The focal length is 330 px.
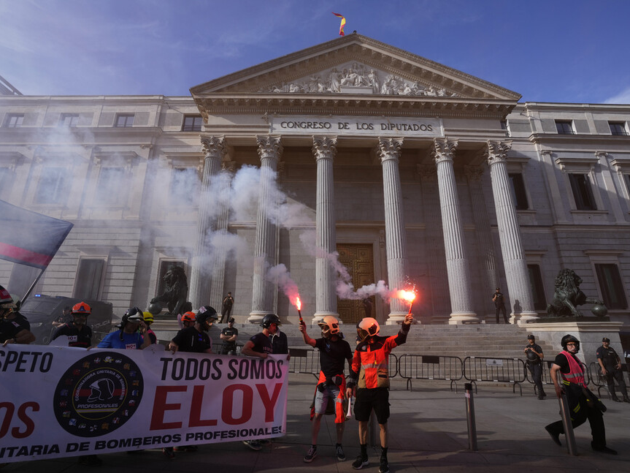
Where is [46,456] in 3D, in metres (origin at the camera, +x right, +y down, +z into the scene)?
(-3.06, 2.50, 3.70)

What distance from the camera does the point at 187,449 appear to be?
15.8 feet

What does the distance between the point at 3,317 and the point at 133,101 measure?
2470cm

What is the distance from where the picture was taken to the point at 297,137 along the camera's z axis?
19759mm

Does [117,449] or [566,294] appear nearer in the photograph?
[117,449]

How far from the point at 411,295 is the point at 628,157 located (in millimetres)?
31491

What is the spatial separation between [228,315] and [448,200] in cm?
1383

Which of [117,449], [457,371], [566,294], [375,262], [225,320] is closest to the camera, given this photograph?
[117,449]

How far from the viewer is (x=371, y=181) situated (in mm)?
23297

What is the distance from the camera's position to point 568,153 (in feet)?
84.2

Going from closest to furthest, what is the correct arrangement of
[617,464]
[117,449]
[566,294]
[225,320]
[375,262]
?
[117,449], [617,464], [566,294], [225,320], [375,262]

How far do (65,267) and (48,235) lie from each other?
14.5 meters

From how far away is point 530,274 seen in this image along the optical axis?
75.0ft

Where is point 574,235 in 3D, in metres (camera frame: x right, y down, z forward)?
(18.17, -0.05, 23.72)

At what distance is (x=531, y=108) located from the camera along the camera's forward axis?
87.7 ft

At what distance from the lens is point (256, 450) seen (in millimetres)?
4835

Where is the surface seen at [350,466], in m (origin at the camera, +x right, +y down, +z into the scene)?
(0.47, 3.02, 4.38)

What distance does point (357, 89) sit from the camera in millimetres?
20730

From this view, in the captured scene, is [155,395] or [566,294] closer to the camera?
[155,395]

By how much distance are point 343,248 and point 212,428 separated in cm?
1772

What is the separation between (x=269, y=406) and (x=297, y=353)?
643 cm

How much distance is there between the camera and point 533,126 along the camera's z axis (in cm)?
2636
